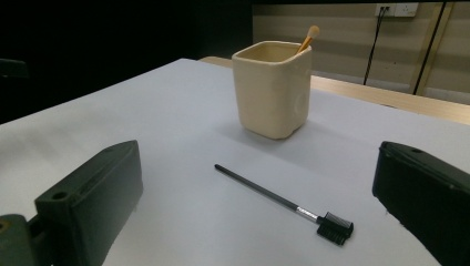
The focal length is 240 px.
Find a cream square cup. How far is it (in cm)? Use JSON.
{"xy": [272, 70], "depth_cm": 26.7}
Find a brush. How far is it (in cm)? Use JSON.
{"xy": [335, 228], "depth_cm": 20.8}
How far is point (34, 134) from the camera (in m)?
0.429
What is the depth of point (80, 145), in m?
0.379
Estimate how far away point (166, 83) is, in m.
0.555
